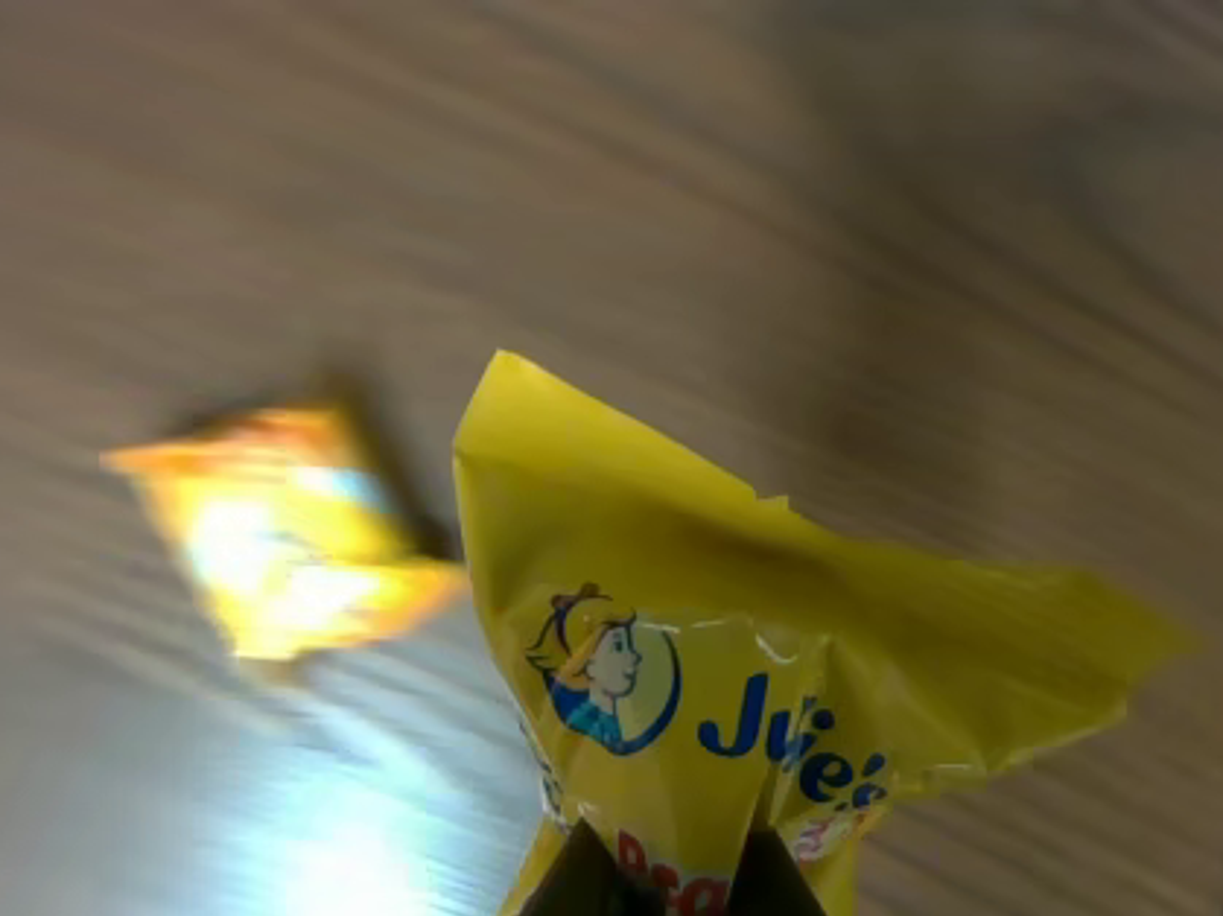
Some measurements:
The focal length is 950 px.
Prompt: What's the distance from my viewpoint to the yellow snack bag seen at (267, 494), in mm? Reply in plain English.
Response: Its depth is about 261mm.

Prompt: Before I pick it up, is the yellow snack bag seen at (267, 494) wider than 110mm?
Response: no

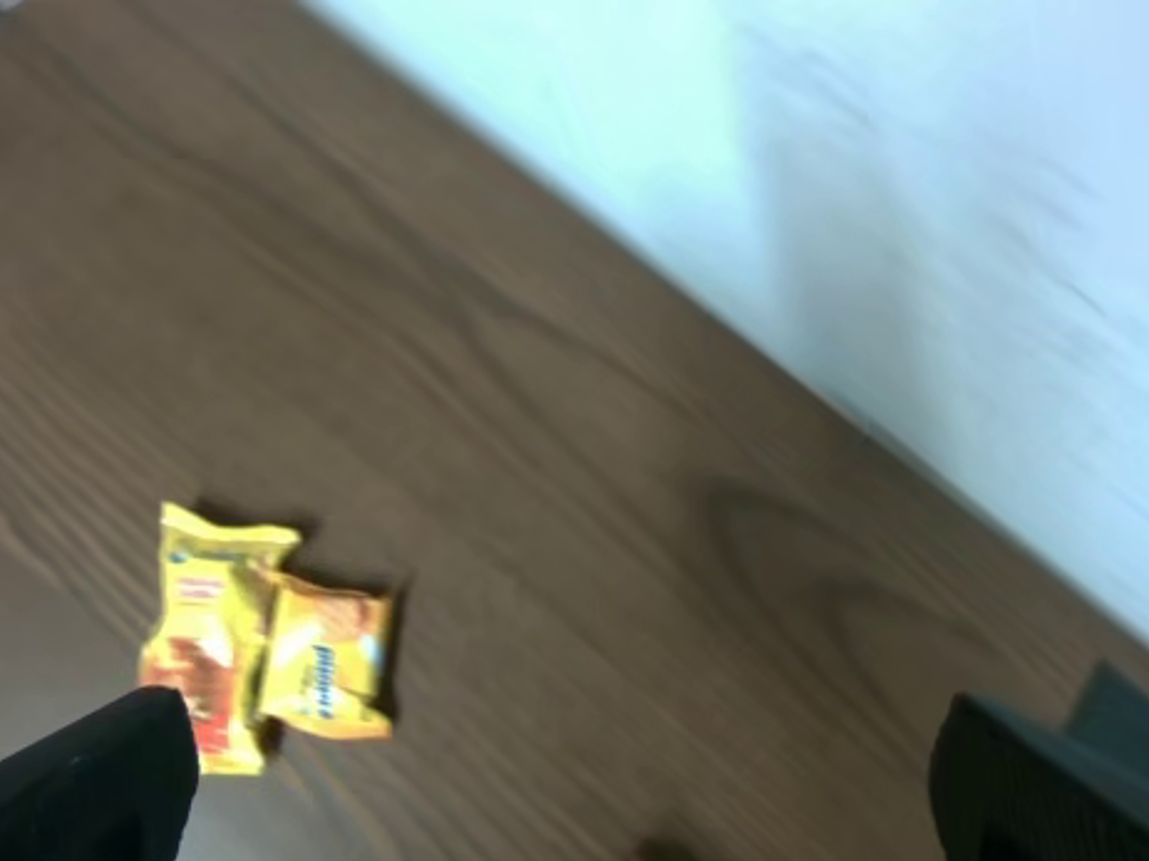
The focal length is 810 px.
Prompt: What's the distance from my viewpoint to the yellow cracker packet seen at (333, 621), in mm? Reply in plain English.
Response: Its depth is about 384mm.

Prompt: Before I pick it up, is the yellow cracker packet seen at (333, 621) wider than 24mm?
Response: yes

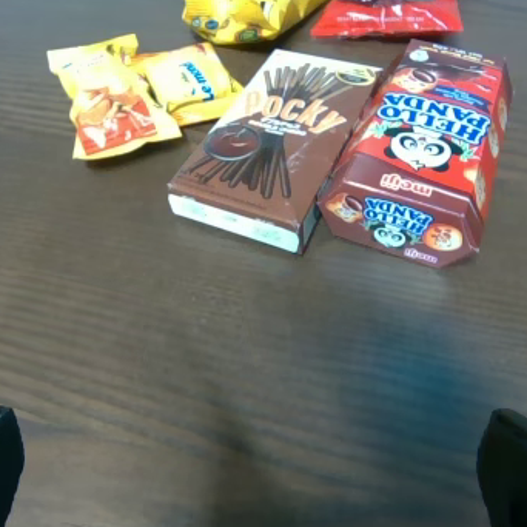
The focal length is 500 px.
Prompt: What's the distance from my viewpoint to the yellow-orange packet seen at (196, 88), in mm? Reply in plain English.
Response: Its depth is about 322mm.

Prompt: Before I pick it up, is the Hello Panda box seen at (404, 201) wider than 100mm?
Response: no

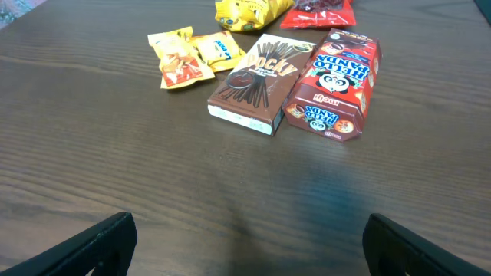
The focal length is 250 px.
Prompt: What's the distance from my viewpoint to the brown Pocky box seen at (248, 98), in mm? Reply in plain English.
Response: Its depth is about 265mm.

